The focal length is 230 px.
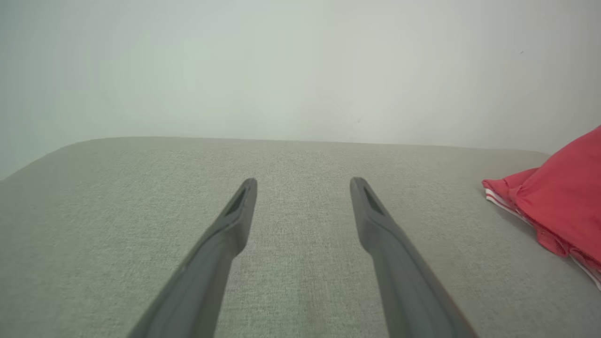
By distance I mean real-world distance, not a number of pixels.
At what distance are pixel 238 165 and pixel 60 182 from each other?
0.217m

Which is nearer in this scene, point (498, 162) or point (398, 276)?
point (398, 276)

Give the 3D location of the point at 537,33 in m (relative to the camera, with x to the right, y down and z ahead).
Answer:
(0.556, -0.341, 0.497)

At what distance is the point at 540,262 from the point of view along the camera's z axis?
8.10 inches

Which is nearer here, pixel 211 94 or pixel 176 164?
pixel 176 164

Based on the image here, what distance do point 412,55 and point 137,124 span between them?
0.652 m

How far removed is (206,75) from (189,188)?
13.24 inches

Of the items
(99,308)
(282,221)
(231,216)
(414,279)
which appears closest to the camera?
(414,279)

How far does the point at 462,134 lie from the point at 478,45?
22.4 cm

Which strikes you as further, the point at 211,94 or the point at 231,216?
the point at 211,94

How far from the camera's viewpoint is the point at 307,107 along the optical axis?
549mm

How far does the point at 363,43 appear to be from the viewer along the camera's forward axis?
1.595ft

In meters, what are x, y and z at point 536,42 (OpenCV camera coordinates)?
(0.565, -0.324, 0.509)

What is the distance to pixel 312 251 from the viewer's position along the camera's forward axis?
0.200 meters

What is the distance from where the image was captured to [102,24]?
41.8cm

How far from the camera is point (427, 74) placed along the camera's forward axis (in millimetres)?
532

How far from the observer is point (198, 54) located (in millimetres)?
467

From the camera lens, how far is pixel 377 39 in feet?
1.591

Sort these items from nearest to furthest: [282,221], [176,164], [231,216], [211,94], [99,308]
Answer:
1. [231,216]
2. [99,308]
3. [282,221]
4. [176,164]
5. [211,94]

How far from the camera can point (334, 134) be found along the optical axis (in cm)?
59.1

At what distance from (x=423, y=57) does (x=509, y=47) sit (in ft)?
0.709

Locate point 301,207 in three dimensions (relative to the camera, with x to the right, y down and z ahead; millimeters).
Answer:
(1, 31, 244)

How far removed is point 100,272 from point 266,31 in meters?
0.479
